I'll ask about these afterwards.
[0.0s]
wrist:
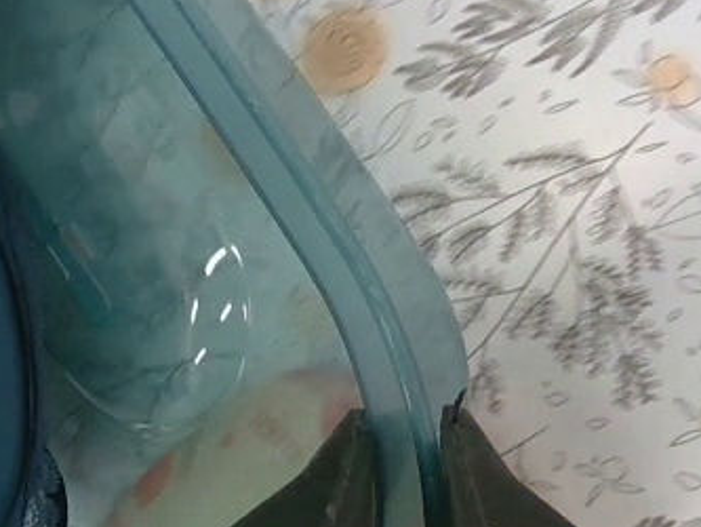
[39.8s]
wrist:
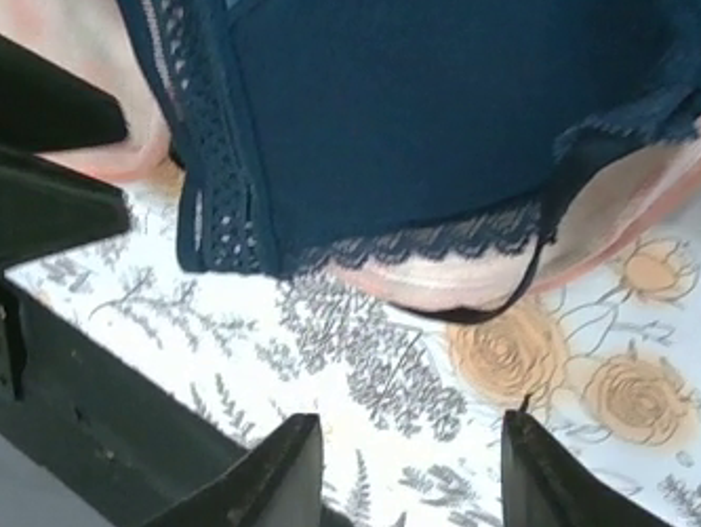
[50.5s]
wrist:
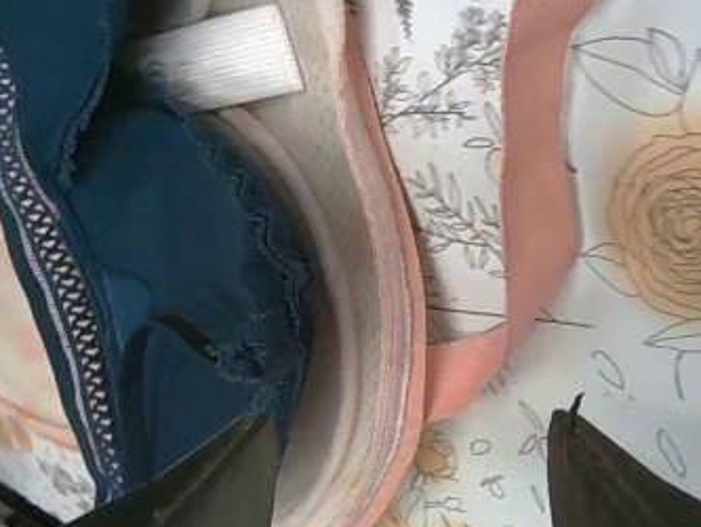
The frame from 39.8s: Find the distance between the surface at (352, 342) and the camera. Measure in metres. Approximately 0.280 metres.
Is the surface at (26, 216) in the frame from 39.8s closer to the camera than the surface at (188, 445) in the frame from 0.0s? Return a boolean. True
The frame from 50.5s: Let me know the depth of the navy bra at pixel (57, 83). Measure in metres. Approximately 0.243 metres.
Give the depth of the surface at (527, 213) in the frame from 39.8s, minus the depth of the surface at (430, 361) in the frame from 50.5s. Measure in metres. -0.058 metres.
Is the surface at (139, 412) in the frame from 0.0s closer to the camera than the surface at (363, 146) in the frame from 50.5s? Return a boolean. False
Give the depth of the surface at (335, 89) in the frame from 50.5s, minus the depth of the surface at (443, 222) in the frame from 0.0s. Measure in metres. -0.060 metres.
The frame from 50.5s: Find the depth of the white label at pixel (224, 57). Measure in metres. Approximately 0.227 metres.
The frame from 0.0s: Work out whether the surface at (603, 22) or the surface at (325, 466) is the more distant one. The surface at (603, 22).
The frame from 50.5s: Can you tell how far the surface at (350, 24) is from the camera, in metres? Approximately 0.215 metres.
